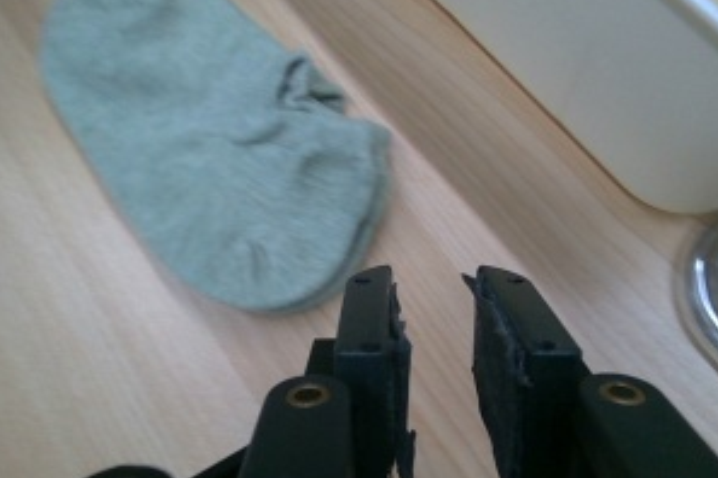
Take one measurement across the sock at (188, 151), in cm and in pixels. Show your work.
True span ~ 8.2 cm
Edges: (127, 218), (284, 48)
Apparent span = sqrt((284 - 127)**2 + (218 - 48)**2) = 231 px
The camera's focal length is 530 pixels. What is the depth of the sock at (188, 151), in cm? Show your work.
Distance = focal length * true span / apparent span = 530 * 8.2 / 231 = 18.8 cm
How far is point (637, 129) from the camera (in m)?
0.14
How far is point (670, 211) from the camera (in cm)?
16.6
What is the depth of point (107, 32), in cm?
18.8
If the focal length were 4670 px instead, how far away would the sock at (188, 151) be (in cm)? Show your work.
Distance = focal length * true span / apparent span = 4670 * 8.2 / 231 = 165.8 cm
